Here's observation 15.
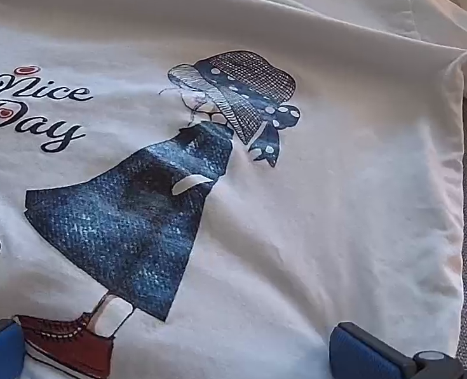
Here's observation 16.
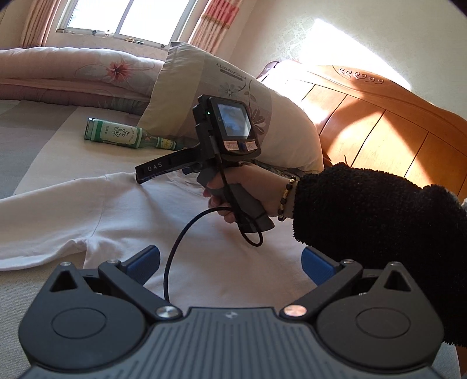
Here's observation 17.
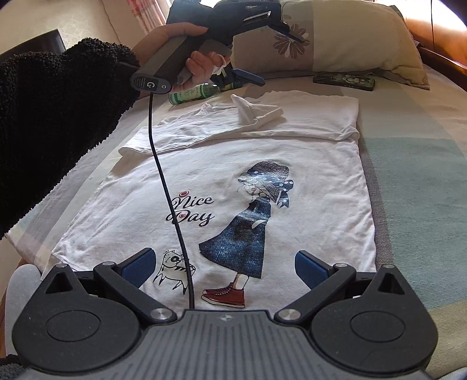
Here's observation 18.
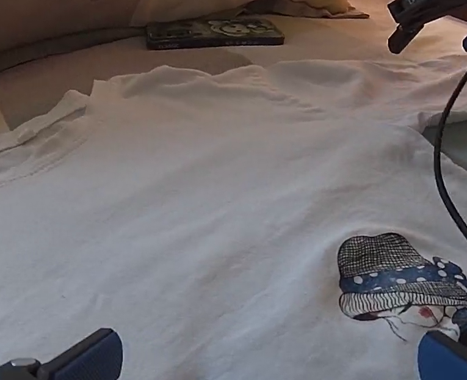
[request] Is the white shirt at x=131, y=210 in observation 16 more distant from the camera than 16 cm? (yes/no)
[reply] yes
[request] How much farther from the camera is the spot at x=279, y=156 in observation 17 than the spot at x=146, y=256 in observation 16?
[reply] 17 cm
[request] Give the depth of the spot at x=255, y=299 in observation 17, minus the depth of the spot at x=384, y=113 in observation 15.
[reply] -7 cm
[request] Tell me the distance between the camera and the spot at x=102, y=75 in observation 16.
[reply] 52 cm
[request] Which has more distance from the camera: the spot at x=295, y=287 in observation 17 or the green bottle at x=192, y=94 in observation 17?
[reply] the green bottle at x=192, y=94 in observation 17
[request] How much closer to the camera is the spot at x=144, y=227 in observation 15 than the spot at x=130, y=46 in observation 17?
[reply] 189 cm
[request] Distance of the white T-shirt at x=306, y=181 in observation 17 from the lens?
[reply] 24 cm
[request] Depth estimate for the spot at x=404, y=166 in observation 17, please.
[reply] 20 cm
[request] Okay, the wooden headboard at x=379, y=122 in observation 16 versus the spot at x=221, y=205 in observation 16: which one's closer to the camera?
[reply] the spot at x=221, y=205 in observation 16
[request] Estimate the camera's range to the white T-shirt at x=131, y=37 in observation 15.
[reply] 26 cm
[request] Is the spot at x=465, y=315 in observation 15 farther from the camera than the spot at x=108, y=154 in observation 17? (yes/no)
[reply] no
